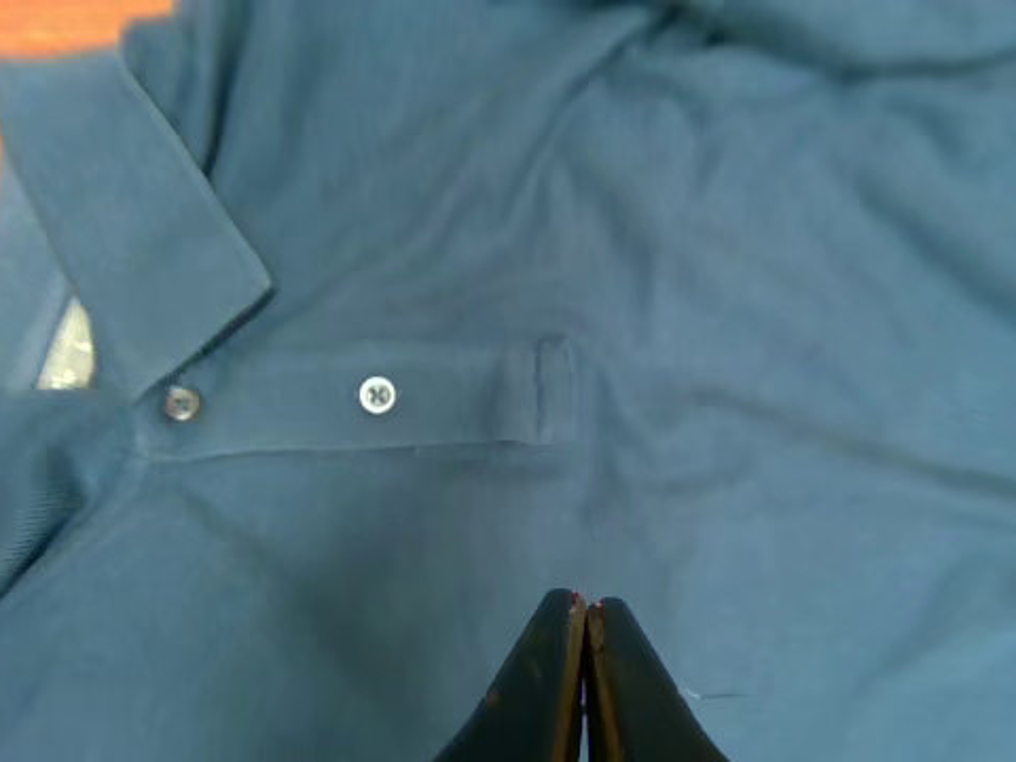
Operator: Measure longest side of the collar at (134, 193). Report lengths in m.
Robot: That's around 0.118 metres.
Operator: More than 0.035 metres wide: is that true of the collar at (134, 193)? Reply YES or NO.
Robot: YES
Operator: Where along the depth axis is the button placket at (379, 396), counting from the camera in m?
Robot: The button placket at (379, 396) sits about 0.235 metres away.
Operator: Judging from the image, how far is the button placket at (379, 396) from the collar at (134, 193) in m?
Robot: roughly 0.109 metres
